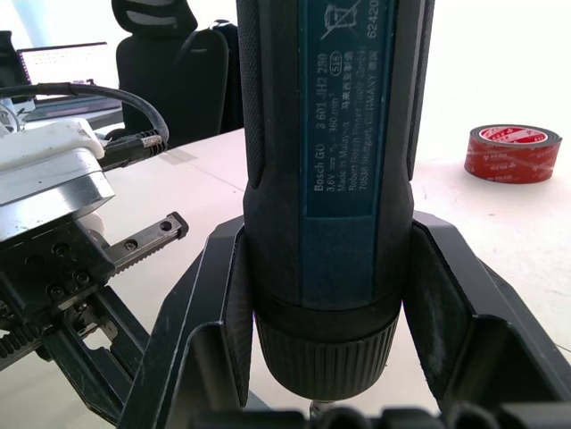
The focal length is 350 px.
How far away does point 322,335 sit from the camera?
7.7 centimetres

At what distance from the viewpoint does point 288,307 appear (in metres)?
0.077

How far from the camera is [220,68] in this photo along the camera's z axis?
0.941 m

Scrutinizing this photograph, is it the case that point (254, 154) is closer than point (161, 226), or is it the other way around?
point (254, 154)

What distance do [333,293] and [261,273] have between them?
0.016 m

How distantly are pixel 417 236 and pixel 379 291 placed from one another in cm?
1.5

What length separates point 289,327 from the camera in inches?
3.10

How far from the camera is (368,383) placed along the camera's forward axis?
90 millimetres

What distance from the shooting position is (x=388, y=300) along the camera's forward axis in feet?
0.250

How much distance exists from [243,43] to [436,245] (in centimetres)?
5.4

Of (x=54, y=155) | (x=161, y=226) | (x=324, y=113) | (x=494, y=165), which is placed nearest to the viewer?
(x=324, y=113)

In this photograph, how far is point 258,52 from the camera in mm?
61

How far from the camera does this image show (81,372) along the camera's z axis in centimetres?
12.1

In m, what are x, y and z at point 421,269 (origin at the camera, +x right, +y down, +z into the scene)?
(0.028, 0.012, 0.072)

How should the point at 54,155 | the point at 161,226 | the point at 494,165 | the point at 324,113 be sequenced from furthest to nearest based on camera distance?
the point at 494,165
the point at 161,226
the point at 54,155
the point at 324,113

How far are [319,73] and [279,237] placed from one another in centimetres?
3.2

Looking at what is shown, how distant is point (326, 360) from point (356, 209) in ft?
0.123

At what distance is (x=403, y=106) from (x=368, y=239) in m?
0.026

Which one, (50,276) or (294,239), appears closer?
(294,239)

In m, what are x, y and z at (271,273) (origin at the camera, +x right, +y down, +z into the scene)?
(-0.003, 0.013, 0.075)

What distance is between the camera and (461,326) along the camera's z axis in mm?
59

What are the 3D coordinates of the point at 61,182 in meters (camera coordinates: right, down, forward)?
(-0.065, -0.008, 0.099)

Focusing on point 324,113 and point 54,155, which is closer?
point 324,113
